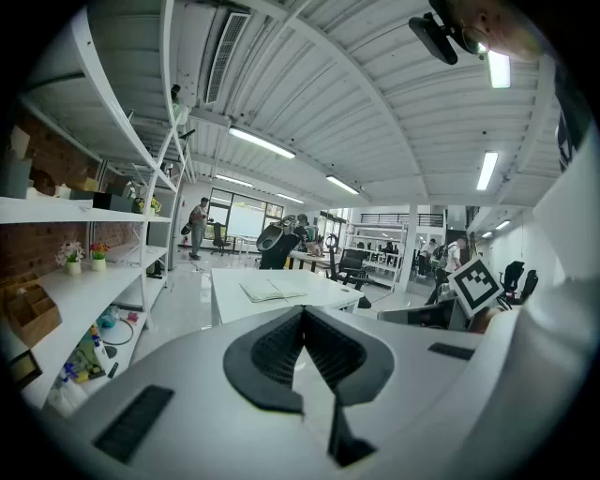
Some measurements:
> how far past the white table located at column 235, row 310 is the open notebook located at column 270, row 292, depth-wise
Report lengths in feet. Just the number.
0.7
> depth from camera for the surface at column 394, row 286
Report lengths in feet. Just the number.
10.9
> hey which is further back, the surface at column 202, row 314 or the surface at column 198, row 123
surface at column 198, row 123
> What's the straight distance from the open notebook located at column 270, row 292 over to the white table located at column 235, row 310 in feet? Just the number.
0.7
> With the surface at column 335, row 299 as zero, what's the depth of the surface at column 174, row 304 in feet? Just the number.
2.1
> hey which is further back, the surface at column 282, row 113 or the surface at column 355, row 258
surface at column 355, row 258
> dist the surface at column 355, row 258 to the surface at column 174, row 304 in feet? Just the number.
10.1
